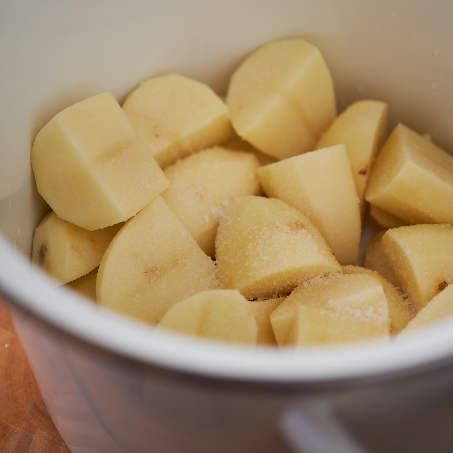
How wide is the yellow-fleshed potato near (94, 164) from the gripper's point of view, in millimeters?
Looks like 46 mm.
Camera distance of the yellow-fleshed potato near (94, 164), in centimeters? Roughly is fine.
Its depth is about 35 cm.
